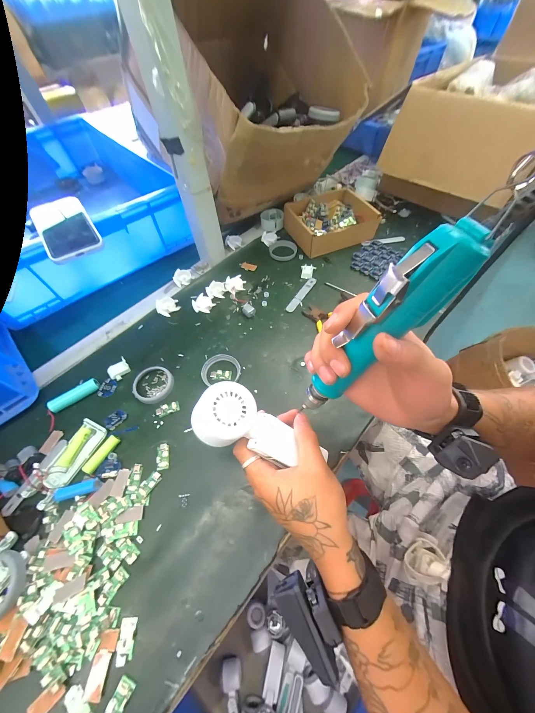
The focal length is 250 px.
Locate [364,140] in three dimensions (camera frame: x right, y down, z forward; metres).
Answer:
(0.297, -0.659, 0.769)

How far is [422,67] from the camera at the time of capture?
119.3 centimetres

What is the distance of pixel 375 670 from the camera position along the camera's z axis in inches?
8.16

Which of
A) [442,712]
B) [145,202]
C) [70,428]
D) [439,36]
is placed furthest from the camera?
[439,36]

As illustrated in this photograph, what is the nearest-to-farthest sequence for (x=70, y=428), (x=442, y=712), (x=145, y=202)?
(x=442, y=712), (x=70, y=428), (x=145, y=202)

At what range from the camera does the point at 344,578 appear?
22.6 cm

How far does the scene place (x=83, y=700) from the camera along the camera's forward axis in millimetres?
228

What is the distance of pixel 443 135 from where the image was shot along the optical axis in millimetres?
497

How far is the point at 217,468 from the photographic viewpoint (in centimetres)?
32.5

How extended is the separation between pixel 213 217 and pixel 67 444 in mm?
427

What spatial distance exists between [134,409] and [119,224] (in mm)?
324

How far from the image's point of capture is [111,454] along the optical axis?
0.337m

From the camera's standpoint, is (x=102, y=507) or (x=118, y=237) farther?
(x=118, y=237)

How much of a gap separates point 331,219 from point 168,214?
0.352 meters

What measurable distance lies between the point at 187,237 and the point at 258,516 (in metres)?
0.536

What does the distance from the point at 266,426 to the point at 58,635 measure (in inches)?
11.05

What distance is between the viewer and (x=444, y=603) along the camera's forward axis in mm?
333

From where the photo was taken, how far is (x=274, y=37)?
0.540m

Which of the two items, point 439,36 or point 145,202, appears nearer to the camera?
point 145,202

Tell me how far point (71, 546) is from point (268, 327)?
37.7cm

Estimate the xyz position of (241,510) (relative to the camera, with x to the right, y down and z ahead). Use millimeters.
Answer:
(-31, 183, 301)

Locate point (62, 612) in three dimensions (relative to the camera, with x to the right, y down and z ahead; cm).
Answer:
(-20.6, 25.7, 25.3)

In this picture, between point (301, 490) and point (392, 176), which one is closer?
point (301, 490)
